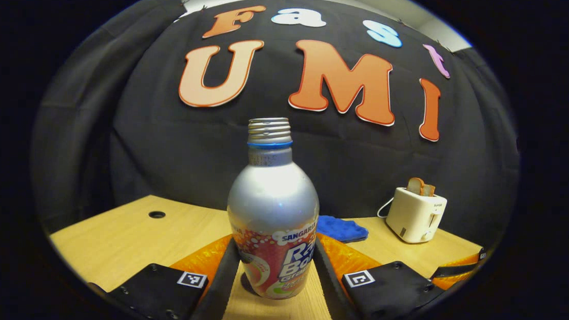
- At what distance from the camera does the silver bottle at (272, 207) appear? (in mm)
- 83 mm.
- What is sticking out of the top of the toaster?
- What looks like slices of bread
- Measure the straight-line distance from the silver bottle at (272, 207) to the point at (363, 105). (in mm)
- 489 mm.
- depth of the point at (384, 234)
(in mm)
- 395 mm.
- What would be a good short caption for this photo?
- Robot gripper at a tabletop scene
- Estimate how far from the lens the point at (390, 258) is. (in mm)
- 255 mm.
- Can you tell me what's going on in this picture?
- A gripper is reaching around a metal bottle on a wooden table, with a white toaster, a blue cloth and a black curtain with colourful letters behind it.
